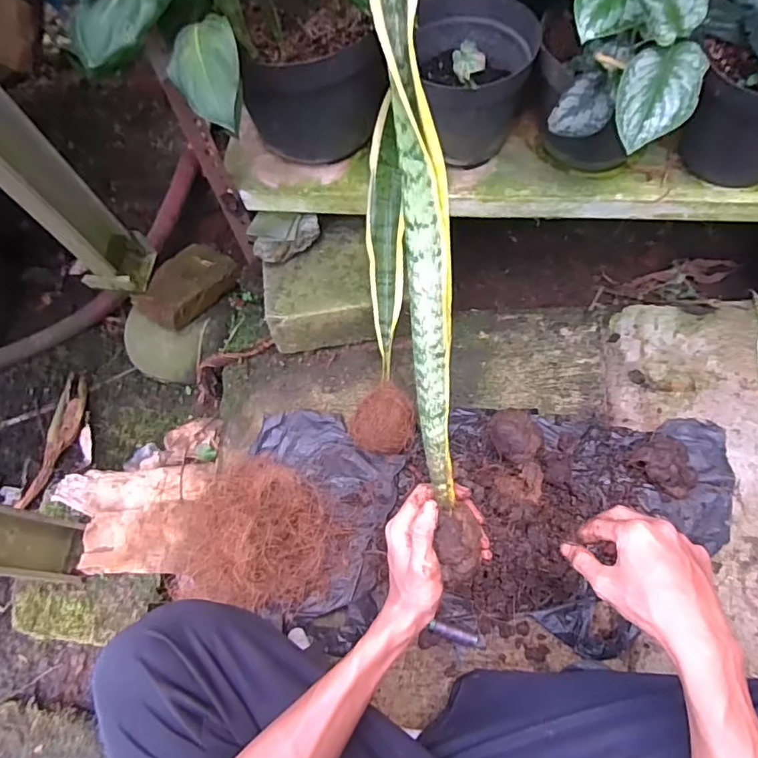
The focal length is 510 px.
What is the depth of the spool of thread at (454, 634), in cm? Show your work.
Opposite edges: (428, 625), (481, 644)
Actual span ≈ 6.7 cm
Span in the image = √((481 - 428)² + (644 - 625)²) = 56 px
Distance from the camera = focal length × actual span / span in the image = 510 × 6.7 / 56 = 61.0 cm
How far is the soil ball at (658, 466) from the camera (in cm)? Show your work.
Opposite edges: (637, 441), (689, 492)
Actual span ≈ 9.4 cm
Span in the image = √((689 - 637)² + (492 - 441)²) = 73 px
Distance from the camera = focal length × actual span / span in the image = 510 × 9.4 / 73 = 65.7 cm
